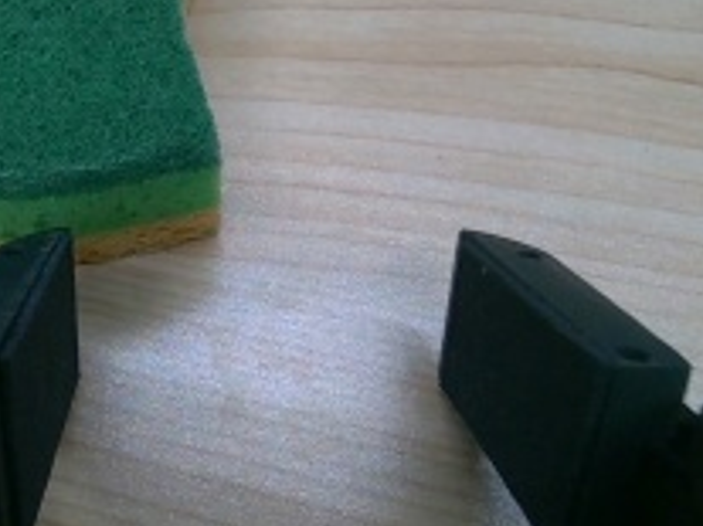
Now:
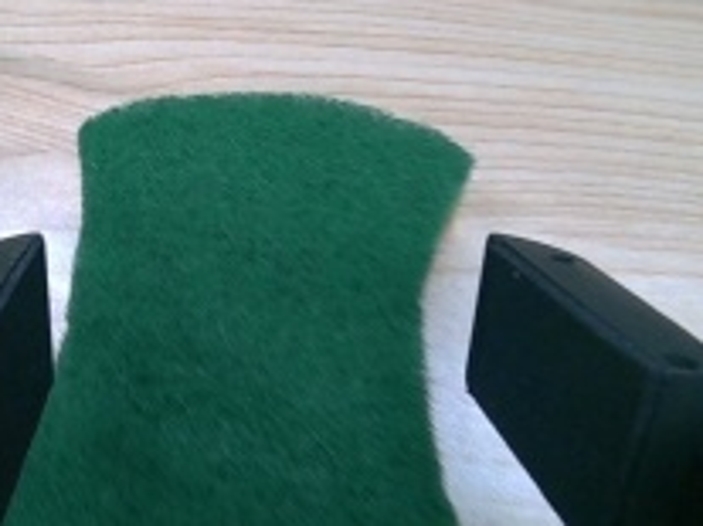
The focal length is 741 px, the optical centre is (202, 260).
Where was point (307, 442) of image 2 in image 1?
[41, 2]
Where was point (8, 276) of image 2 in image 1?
on the gripper
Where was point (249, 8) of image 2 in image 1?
out of view
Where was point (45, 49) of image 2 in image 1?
out of view
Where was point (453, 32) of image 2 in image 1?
out of view
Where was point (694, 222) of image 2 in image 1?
out of view
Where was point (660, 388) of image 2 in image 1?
on the gripper
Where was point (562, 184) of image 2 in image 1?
out of view
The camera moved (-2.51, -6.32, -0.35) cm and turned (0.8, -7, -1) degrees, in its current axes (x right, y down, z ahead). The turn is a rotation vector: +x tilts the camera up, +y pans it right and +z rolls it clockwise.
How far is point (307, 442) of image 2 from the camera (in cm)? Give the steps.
In image 1: (41, 2)
Lens distortion: small
With the camera's turn undone = (41, 2) rotated by (-0.8, 7, 1) degrees = (139, 16)
Parallax in y = 16 - 442 = -426 px
Pixels from centre = 16 - 260 = -244 px
Depth = (focal length * move down - pixels from centre * move ahead) / parallax = (741 * (-6.32) - (-244) * (-0.35)) / (-426) = (-4683.12 - 85.4) / (-426) = -4768.52 / (-426) = 11.2 cm
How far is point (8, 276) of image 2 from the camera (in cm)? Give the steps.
In image 1: it moves with the camera, so can't triangulate
Depth: about 8.8 cm
